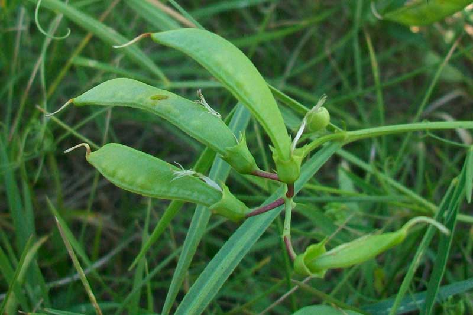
What is the direct line distance between the grass blade at (445, 243) and the green seed pod at (174, 115) in m? Number only.
=> 0.060
Would the green seed pod at (174, 115) be more than 0.2 m from the camera in this shot?
=> No.
Looking at this photo, what's the depth of the reddish purple stem at (266, 208) in m? Number only.
=> 0.140
For this photo, is the grass blade at (445, 243) or the point at (274, 126) closer to the camera?
=> point at (274, 126)
In this picture, how far from the camera is the point at (185, 194) in m? Number only.
=> 0.139
what depth is the point at (285, 175) at
Use m. Number only.
=> 0.135
Estimate how far from the lens the point at (132, 88) is. Use m. Number only.
=> 0.139
